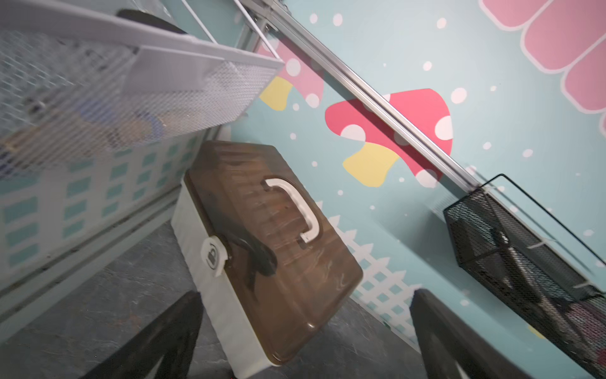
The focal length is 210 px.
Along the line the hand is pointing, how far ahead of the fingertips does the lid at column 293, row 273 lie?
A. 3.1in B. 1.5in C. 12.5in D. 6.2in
D.
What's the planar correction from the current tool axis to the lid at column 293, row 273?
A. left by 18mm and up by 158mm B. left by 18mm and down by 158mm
B.
